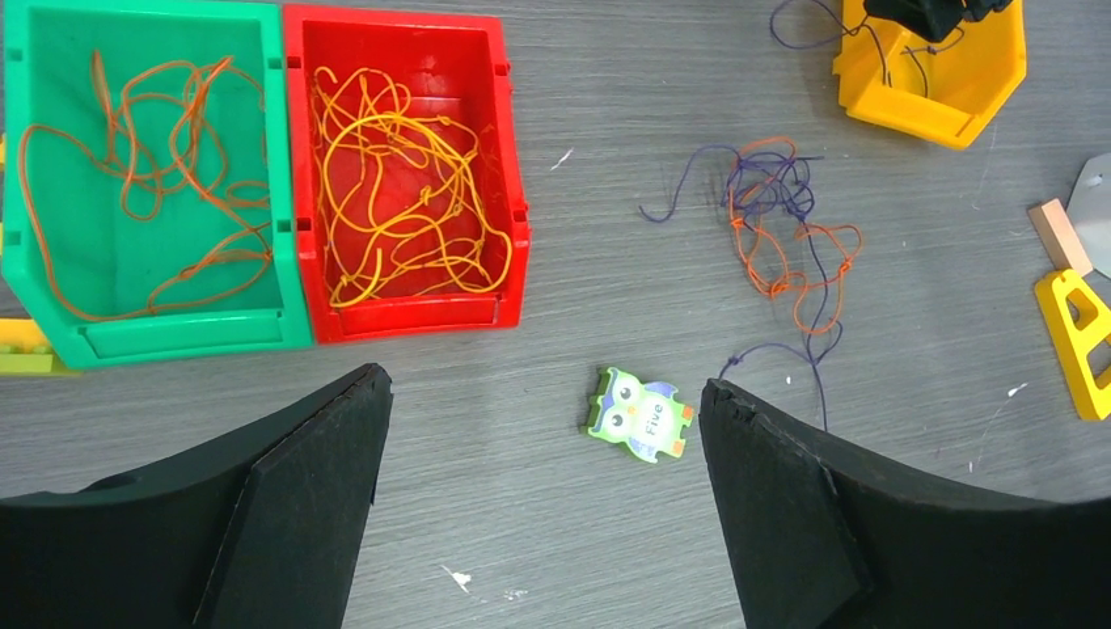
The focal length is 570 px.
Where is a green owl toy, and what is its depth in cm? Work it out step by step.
Pixel: (638, 416)
Opposite edges: (591, 403), (682, 430)
Size in the image = √((682 − 591)² + (430 − 403)²) = 95 px
Actual size ≈ 6.6 cm
Depth = focal length × actual size / size in the image = 570 × 6.6 / 95 = 39.6 cm
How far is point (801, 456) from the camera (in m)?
0.09
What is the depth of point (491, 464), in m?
0.37
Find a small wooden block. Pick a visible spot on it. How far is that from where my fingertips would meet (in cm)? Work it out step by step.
Where the fingertips would meet: at (543, 386), depth ≈ 14.9 cm
Small wooden block: at (1055, 229), depth ≈ 51.9 cm
Forward = object depth − fingertip depth = 51.9 − 14.9 = 37.0 cm
Right of the fingertips ≈ 46.6 cm
Down from the fingertips ≈ -9.8 cm
Total distance = √(forward² + right² + down²) = √(37.0² + 46.6² + (-9.8)²) = 60.3 cm
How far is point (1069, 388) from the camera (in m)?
0.51
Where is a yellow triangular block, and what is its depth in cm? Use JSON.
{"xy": [1077, 333], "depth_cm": 50.1}
